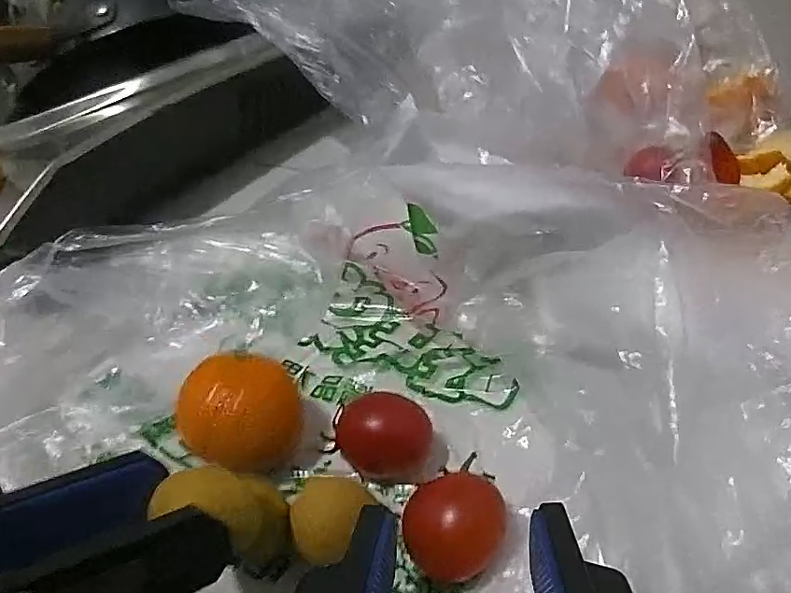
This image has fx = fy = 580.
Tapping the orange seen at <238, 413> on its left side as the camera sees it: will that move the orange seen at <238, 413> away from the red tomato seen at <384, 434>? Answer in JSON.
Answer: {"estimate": "no"}
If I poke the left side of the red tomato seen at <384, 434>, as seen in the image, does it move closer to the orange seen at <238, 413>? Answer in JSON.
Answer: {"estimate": "no"}
